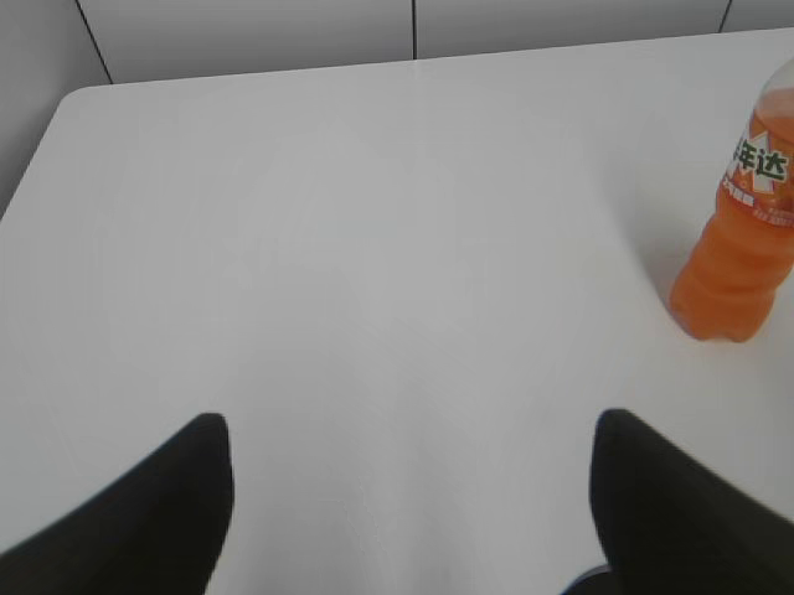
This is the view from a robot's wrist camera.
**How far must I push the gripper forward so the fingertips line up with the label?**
approximately 22.2 cm

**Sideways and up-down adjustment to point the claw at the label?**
right by 18.6 cm, up by 0.6 cm

